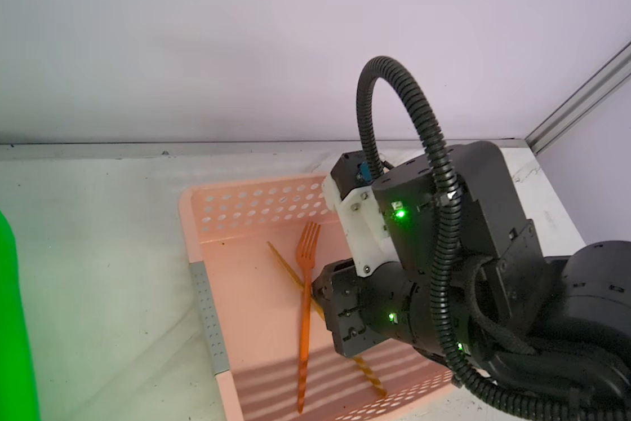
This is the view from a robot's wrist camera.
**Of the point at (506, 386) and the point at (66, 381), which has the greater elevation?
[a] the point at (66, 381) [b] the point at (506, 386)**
b

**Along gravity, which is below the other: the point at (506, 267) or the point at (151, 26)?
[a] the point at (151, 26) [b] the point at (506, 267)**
a

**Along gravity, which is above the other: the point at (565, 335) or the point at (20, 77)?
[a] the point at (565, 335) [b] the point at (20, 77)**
a

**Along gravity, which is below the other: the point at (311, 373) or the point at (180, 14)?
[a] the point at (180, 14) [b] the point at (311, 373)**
b

